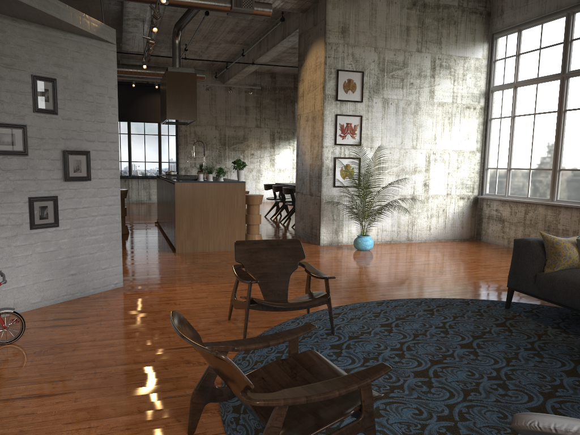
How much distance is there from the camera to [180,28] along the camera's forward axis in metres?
11.0

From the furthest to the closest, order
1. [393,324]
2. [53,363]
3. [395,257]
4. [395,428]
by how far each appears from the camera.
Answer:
[395,257]
[393,324]
[53,363]
[395,428]

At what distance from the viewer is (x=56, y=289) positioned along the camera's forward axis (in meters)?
5.57

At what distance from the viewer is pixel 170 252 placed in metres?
8.82

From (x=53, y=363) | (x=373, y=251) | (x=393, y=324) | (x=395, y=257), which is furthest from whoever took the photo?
(x=373, y=251)

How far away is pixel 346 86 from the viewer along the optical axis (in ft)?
31.5

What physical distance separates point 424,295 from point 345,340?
2050 millimetres

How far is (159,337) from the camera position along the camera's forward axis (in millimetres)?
4564

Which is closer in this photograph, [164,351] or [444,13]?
[164,351]

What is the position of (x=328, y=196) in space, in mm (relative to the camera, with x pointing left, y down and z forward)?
(-747, -721, 9812)

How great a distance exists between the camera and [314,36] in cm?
986

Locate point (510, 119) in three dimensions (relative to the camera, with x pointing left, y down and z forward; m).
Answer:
(-4.44, -2.30, 10.10)

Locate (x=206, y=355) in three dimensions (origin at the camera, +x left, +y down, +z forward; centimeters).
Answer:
(38, 55, 226)

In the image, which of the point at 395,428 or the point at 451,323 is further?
the point at 451,323

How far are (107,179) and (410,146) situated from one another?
20.9ft

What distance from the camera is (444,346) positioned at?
175 inches

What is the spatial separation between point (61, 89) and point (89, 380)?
3.32 metres

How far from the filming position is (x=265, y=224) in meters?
13.2

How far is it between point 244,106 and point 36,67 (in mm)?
15476

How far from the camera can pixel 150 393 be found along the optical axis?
3.46 meters

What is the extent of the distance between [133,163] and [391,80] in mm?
12236

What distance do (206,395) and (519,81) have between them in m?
9.40
